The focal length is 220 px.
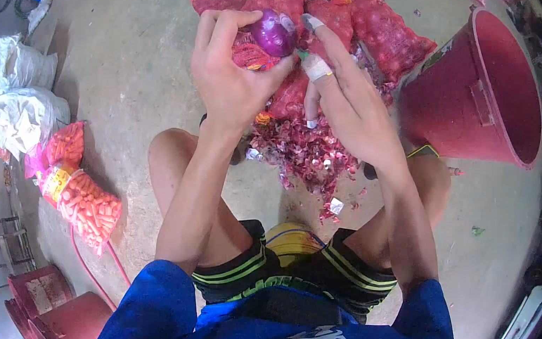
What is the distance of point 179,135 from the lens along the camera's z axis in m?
0.349

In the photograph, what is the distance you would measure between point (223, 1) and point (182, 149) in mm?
702

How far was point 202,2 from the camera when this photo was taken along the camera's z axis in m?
0.646

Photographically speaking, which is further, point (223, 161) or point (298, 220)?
point (298, 220)

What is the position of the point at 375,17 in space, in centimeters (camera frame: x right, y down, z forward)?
(42.3, -56.7, 61.0)

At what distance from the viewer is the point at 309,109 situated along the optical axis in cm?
24.6

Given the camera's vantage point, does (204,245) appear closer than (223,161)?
No

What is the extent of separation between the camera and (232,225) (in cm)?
40.9

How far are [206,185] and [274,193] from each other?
0.575m

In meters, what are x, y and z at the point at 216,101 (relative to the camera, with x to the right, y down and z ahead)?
(-0.057, -0.073, 0.219)

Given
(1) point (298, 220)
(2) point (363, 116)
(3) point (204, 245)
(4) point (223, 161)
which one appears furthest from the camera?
(1) point (298, 220)

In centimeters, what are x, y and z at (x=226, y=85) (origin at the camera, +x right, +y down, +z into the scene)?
(-4.3, -8.4, 20.3)

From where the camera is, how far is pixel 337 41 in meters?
0.184

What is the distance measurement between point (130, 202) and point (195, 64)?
0.939 metres

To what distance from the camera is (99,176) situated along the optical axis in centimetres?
88.1

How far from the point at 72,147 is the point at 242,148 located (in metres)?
0.880

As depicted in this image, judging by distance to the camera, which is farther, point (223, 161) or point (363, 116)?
point (223, 161)

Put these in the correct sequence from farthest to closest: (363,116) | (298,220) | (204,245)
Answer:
(298,220)
(204,245)
(363,116)

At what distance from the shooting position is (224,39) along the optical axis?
16.4 centimetres

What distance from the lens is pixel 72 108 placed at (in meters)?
0.878

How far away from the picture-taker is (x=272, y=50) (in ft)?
0.688

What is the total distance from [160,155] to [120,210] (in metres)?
0.798

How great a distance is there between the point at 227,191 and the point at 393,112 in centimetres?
76.5
